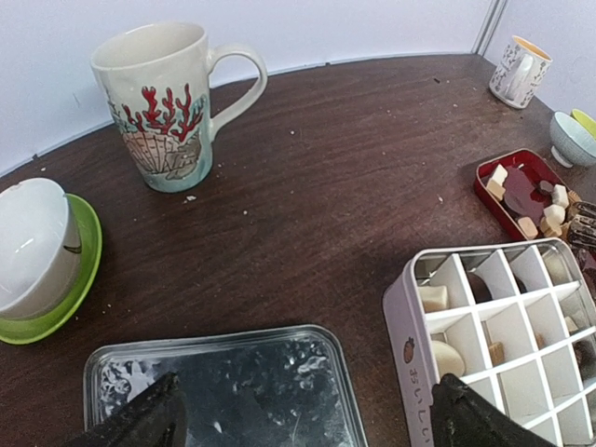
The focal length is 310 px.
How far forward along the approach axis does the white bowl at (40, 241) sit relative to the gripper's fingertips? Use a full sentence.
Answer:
The forward offset of the white bowl at (40, 241) from the gripper's fingertips along the tool axis is 4.7 in.
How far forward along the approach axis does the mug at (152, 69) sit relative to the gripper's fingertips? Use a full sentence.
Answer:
The forward offset of the mug at (152, 69) from the gripper's fingertips along the tool axis is 5.2 in.
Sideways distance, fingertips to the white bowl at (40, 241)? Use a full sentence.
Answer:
Relative to the jaws, the side-to-side position of the white bowl at (40, 241) is 9.3 in to the left.
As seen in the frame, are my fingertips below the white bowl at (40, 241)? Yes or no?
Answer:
Yes.
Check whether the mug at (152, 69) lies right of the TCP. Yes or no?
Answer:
No.
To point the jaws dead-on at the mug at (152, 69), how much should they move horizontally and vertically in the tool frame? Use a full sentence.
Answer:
The gripper should go 4.0 in to the left and 4.5 in up.
